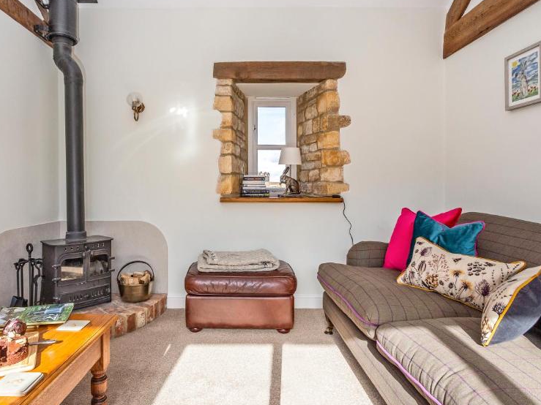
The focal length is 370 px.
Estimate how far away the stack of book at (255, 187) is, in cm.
338.7
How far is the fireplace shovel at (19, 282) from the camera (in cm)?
261.5
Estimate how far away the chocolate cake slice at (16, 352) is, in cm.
127.6
